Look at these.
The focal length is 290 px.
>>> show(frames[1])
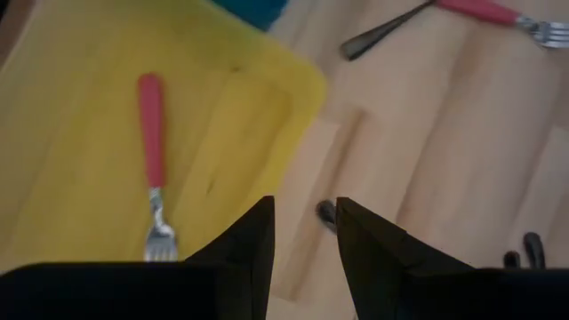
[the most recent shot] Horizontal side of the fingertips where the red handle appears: left
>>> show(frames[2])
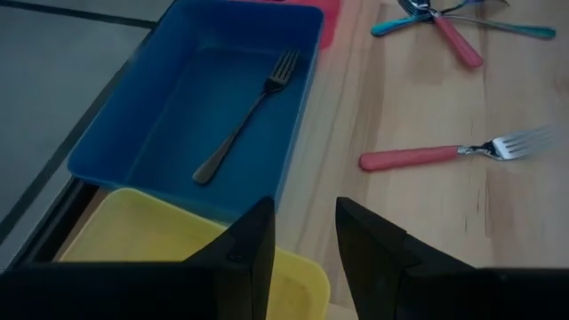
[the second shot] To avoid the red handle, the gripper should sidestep left.
